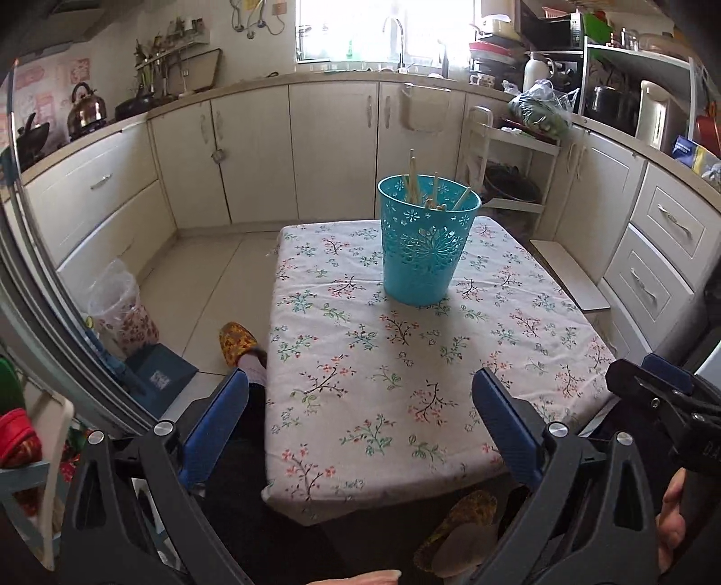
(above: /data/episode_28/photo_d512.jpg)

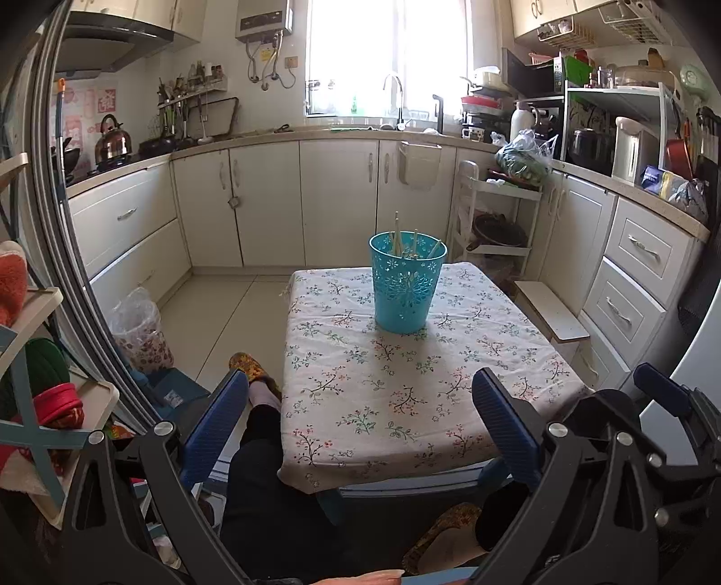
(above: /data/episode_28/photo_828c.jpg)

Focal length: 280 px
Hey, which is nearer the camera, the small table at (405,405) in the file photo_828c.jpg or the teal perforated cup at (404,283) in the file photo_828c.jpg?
That would be the small table.
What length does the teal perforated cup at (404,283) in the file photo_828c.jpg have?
Roughly 196 millimetres.
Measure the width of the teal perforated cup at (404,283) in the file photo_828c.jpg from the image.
About 117 millimetres, judging by the image.
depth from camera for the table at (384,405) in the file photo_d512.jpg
Roughly 279 millimetres from the viewpoint.
